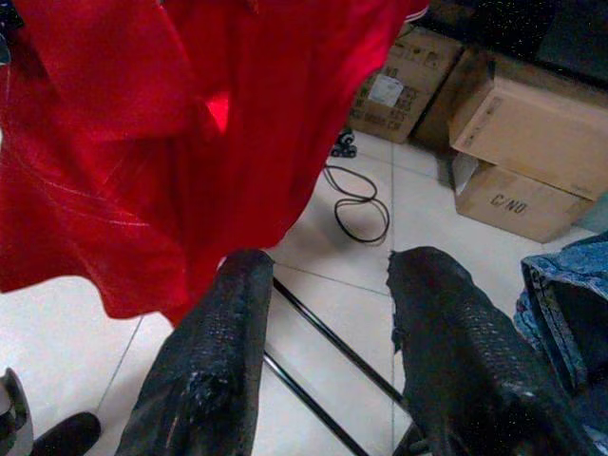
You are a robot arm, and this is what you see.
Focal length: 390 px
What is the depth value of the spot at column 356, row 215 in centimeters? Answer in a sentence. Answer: The camera sees the spot at column 356, row 215 at a depth of 111.0 cm.
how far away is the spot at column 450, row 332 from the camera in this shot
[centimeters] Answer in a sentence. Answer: The spot at column 450, row 332 sits 6.7 cm from the camera.
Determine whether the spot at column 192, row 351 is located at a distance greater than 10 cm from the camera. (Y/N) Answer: N.
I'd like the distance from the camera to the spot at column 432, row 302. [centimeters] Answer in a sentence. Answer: Judging by eye, the spot at column 432, row 302 is 7.6 cm from the camera.
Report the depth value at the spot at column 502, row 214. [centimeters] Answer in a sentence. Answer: The spot at column 502, row 214 sits 120.0 cm from the camera.
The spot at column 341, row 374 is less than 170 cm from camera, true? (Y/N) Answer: Y.
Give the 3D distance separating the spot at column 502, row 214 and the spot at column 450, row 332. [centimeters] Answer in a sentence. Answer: The actual distance between the spot at column 502, row 214 and the spot at column 450, row 332 is close to 128.2 cm.
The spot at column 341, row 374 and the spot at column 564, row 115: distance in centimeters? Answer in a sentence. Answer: The estimated distance from the spot at column 564, row 115 to the spot at column 341, row 374 is 81.5 cm.
